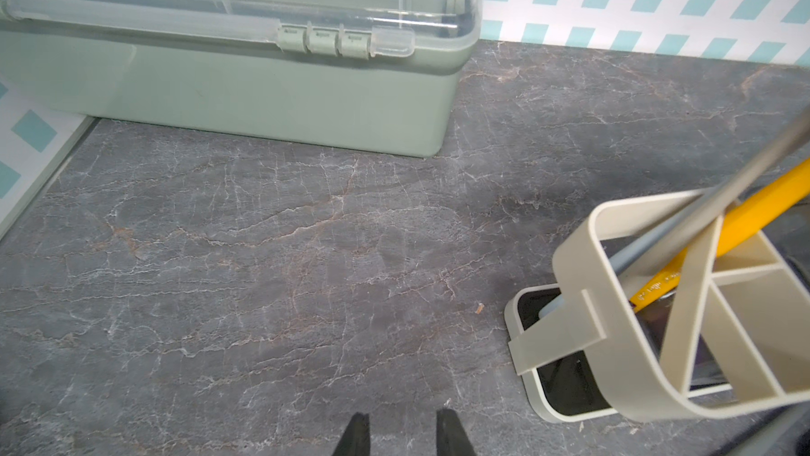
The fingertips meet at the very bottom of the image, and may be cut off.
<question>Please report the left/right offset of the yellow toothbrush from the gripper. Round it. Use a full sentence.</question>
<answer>The arm's lateral step to align the jaws with the yellow toothbrush is 14 centimetres to the right.</answer>
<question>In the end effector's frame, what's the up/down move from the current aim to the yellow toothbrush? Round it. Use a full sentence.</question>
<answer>In the gripper frame, the vertical correction needed to align with the yellow toothbrush is 4 centimetres up.</answer>
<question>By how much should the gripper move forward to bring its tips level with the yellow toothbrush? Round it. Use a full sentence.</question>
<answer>Counting only the direction the gripper points, the yellow toothbrush is ahead of the jaw tips by 5 centimetres.</answer>
